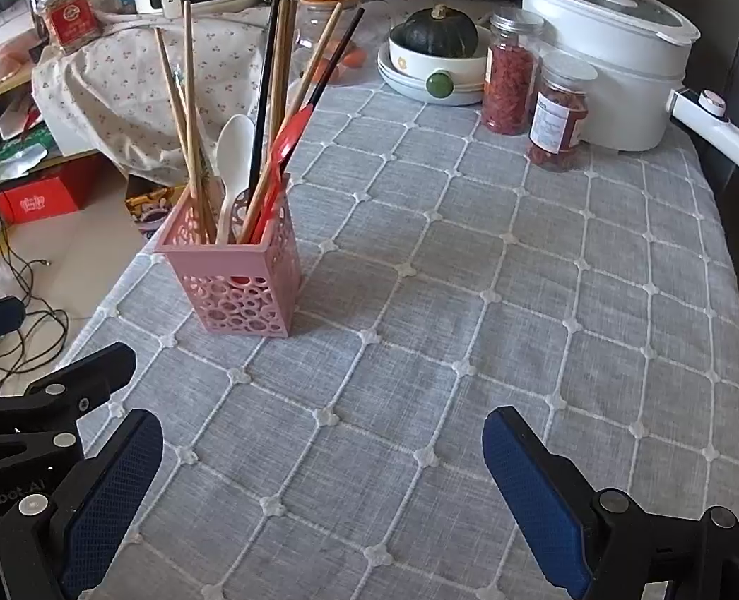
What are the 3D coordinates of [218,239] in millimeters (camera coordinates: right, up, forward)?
(-105, 42, 290)

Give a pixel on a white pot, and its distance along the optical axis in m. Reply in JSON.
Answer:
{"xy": [605, 65], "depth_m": 0.361}

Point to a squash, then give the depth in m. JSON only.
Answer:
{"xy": [439, 34], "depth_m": 0.459}

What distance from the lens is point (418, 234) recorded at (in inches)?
14.99

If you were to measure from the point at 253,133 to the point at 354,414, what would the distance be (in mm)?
195

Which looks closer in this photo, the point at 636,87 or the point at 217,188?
the point at 217,188

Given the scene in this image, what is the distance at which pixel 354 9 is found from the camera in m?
0.49

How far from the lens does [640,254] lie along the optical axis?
0.36 meters

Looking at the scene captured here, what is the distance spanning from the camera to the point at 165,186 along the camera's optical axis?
29.29 inches

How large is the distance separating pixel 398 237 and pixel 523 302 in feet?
0.40

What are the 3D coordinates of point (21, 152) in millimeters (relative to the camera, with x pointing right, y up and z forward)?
(-722, 314, 658)

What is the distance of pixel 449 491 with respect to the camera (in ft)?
0.82

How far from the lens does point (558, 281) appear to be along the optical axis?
0.35 metres

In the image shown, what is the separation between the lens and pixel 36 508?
59 mm

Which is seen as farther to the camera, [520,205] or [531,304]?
[520,205]

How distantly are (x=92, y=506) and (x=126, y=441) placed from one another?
0.02 meters

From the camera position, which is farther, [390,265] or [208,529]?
[390,265]

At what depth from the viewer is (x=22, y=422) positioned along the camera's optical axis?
0.306ft

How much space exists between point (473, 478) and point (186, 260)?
227mm
